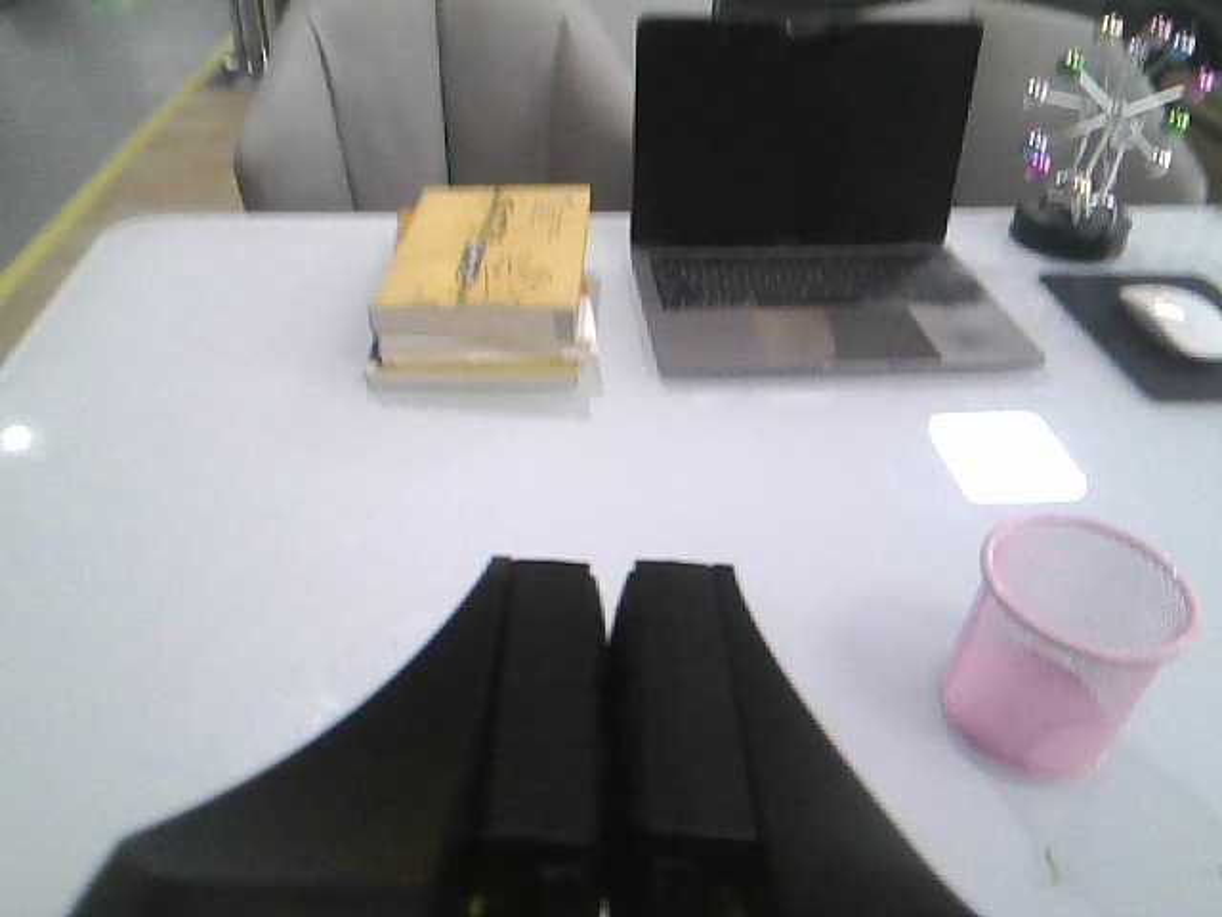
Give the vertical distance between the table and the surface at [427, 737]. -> 33 centimetres
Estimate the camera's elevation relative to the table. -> 40 centimetres
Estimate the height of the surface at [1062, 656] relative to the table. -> 9 centimetres
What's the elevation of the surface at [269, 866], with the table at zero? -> 34 centimetres
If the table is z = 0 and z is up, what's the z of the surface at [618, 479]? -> 0 centimetres
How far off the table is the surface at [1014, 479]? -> 0 centimetres
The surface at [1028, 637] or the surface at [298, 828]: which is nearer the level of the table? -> the surface at [1028, 637]
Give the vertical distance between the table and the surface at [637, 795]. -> 33 centimetres
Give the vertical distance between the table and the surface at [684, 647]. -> 32 centimetres
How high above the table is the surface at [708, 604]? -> 32 centimetres
